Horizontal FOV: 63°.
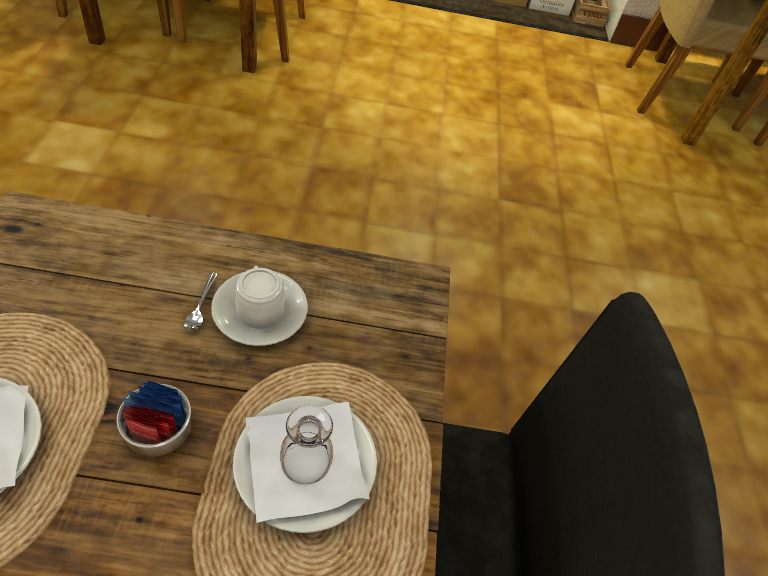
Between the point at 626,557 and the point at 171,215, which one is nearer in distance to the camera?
the point at 626,557

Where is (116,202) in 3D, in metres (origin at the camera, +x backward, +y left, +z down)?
(-2.169, 0.931, -0.298)

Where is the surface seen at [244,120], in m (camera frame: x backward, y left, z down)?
(-2.548, 0.570, -0.685)

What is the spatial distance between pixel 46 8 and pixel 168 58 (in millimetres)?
666

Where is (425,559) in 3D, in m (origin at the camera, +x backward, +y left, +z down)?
(-0.804, -0.054, 0.350)

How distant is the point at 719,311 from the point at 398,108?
60.11 inches

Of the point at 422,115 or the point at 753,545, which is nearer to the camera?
the point at 753,545

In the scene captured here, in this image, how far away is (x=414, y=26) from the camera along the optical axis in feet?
10.56

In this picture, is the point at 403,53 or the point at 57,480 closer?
the point at 57,480

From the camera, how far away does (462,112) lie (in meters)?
2.80

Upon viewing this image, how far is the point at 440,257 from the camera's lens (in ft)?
7.28

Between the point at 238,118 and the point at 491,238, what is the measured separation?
1143mm

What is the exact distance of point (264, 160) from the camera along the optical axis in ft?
7.91

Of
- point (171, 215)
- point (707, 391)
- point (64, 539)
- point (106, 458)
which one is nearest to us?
point (64, 539)

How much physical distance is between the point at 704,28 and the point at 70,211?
2643mm

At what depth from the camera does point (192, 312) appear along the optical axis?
984 mm

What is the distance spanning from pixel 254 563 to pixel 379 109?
2257 millimetres

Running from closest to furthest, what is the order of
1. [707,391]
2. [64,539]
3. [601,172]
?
[64,539], [707,391], [601,172]

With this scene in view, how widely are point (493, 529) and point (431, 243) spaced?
4.161ft

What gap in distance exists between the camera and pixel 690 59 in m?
3.41

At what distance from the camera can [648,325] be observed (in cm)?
89.3

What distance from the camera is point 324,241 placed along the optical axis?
7.182ft

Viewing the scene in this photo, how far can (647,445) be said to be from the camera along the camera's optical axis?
2.708 ft
